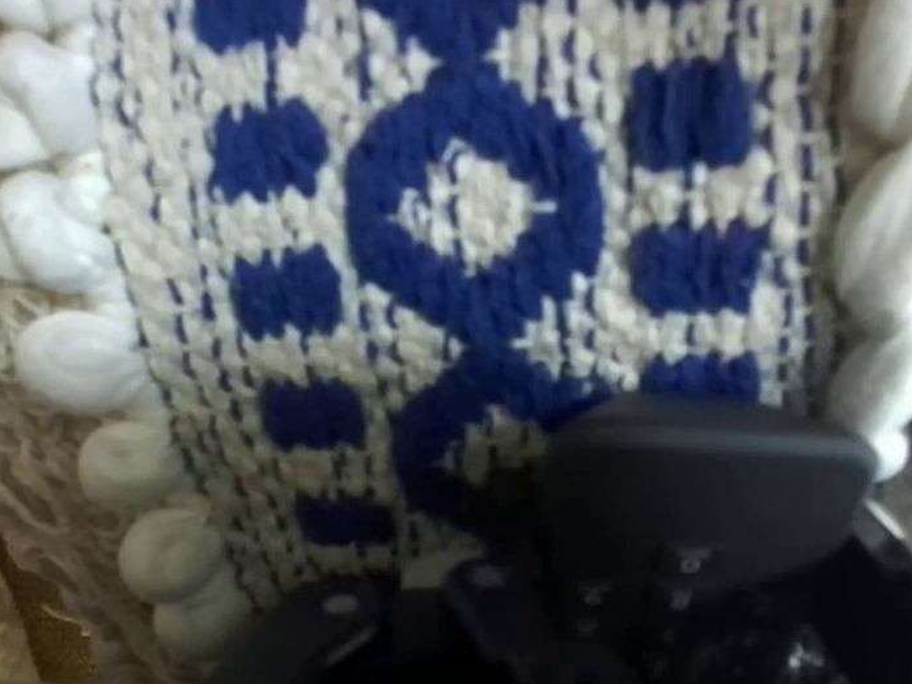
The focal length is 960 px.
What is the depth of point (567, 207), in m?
0.142
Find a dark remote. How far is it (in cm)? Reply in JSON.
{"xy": [711, 476], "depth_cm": 13.5}
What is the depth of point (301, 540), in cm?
18.4
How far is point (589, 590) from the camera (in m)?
0.144
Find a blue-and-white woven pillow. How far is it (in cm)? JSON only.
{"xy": [475, 203], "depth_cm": 14.6}
